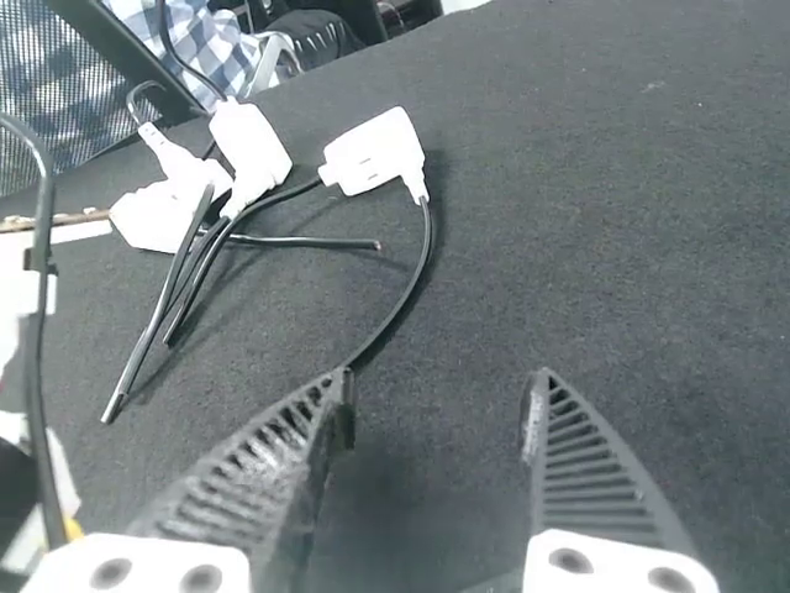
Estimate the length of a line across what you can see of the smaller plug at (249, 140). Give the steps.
Real size ~ 5.2 cm
Opposite edges: (245, 103), (257, 197)
Size in the image = sqrt((257 - 245)**2 + (197 - 103)**2) = 95 px
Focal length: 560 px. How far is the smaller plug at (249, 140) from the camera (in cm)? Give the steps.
Distance from the camera = focal length * real size / size in the image = 560 * 5.2 / 95 = 30.7 cm
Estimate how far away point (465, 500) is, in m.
0.192
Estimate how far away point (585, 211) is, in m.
0.243
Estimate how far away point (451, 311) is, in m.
0.239
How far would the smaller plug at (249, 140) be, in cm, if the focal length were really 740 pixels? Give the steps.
Distance from the camera = focal length * real size / size in the image = 740 * 5.2 / 95 = 40.5 cm
